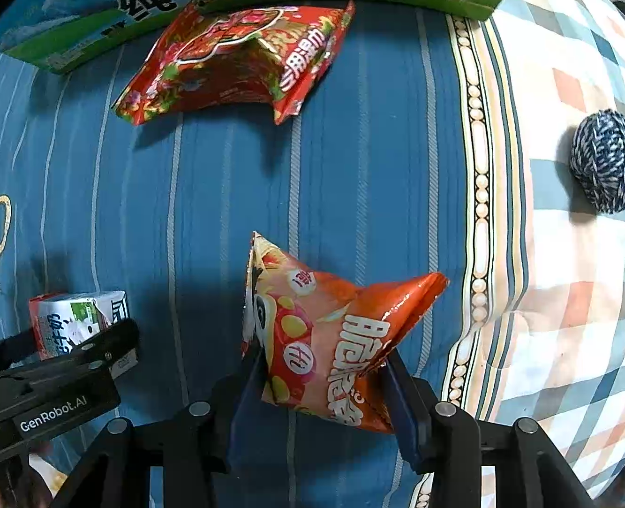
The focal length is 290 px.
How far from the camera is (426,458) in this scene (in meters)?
0.052

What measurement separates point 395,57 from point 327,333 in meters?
0.135

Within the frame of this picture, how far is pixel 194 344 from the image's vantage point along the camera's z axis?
5.49 inches

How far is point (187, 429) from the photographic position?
60mm

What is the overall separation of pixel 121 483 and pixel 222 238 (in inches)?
4.40

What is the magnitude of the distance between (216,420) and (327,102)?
0.135 meters

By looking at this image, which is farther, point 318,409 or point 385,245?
point 385,245

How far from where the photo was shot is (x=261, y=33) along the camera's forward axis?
9.1 cm

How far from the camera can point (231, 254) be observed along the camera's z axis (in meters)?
0.134

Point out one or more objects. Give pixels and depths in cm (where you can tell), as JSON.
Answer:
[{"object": "red snack bag", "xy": [235, 59], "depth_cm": 10.3}, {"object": "orange panda snack bag", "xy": [328, 330], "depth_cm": 8.8}, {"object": "plaid quilt", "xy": [582, 290]}, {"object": "carton", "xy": [77, 319], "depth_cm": 12.1}]

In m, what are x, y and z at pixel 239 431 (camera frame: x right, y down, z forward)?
(-0.020, 0.047, 0.066)

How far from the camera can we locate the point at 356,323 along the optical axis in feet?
0.281

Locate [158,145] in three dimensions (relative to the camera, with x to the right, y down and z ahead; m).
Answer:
(-0.083, -0.061, 0.133)

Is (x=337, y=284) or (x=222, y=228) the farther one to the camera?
(x=222, y=228)

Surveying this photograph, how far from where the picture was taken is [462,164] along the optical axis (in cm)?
12.1

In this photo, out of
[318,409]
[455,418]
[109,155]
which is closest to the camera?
[455,418]

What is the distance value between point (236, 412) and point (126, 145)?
154 millimetres

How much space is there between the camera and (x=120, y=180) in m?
0.137
